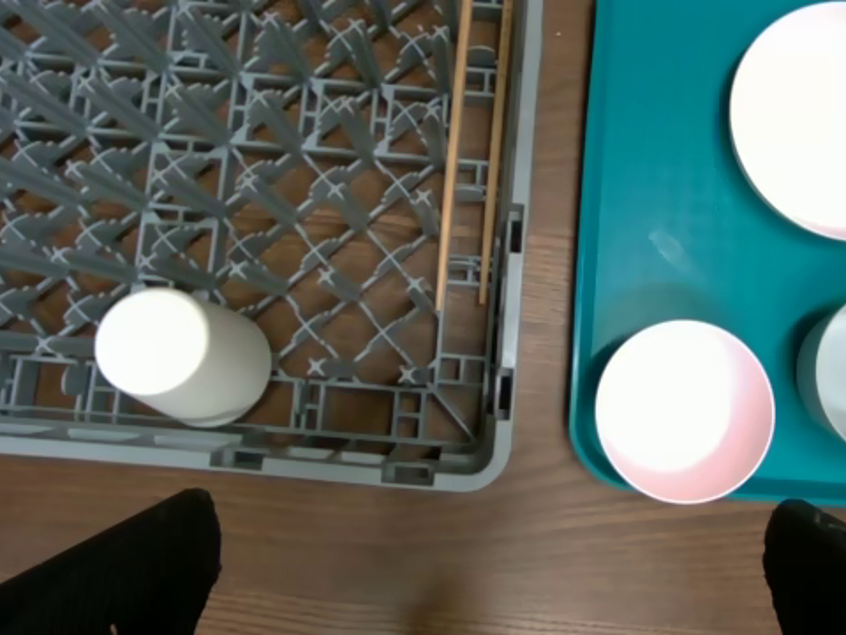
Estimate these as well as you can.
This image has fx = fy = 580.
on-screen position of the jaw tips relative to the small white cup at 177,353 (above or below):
below
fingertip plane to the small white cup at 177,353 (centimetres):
18.0
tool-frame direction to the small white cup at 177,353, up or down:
down
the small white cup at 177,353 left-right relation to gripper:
left
